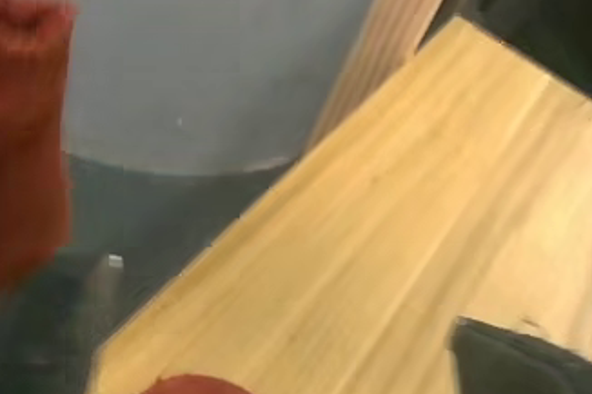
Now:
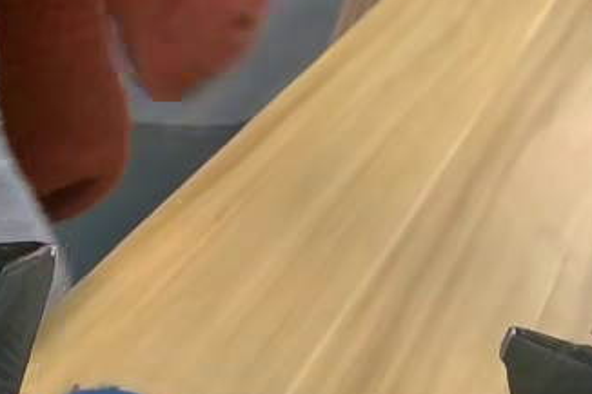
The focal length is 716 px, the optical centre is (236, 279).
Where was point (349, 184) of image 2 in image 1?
[336, 278]
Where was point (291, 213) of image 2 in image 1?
[281, 305]
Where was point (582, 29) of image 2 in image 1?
[556, 132]
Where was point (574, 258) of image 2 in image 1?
hidden
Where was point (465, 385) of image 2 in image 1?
out of view
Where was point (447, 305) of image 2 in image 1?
out of view
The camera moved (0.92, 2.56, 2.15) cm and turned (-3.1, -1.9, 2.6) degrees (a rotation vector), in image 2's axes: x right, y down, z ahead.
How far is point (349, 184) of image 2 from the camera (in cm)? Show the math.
In image 1: (336, 278)
Lens distortion: small
Without the rotation = (336, 278) rotated by (3.1, 1.9, -2.6) degrees = (359, 234)
Disparity in y = 234 - 184 = 50 px
Pixels from centre = 234 - 279 = -45 px
Depth = (focal length * move down - pixels from centre * move ahead) / disparity = (716 * 2.56 - (-45) * 2.15) / 50 = (1832.96 - (-96.75)) / 50 = 1929.71 / 50 = 38.6 cm
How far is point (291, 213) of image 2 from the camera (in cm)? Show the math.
In image 1: (281, 305)
Lens distortion: small
Without the rotation = (281, 305) rotated by (3.1, 1.9, -2.6) degrees = (305, 264)
Disparity in y = 264 - 213 = 51 px
Pixels from centre = 264 - 279 = -15 px
Depth = (focal length * move down - pixels from centre * move ahead) / disparity = (716 * 2.56 - (-15) * 2.15) / 51 = (1832.96 - (-32.25)) / 51 = 1865.21 / 51 = 36.6 cm
